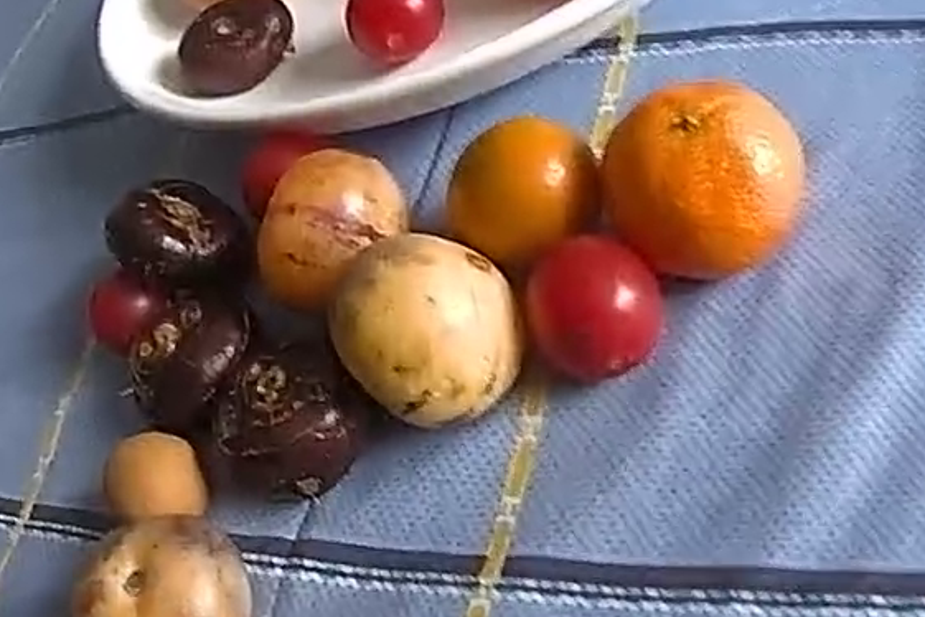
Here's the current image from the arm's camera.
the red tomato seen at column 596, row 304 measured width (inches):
1.2
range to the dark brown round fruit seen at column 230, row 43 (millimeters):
302
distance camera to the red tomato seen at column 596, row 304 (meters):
0.218
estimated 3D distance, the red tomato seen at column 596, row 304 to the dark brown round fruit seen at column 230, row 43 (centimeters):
17.4
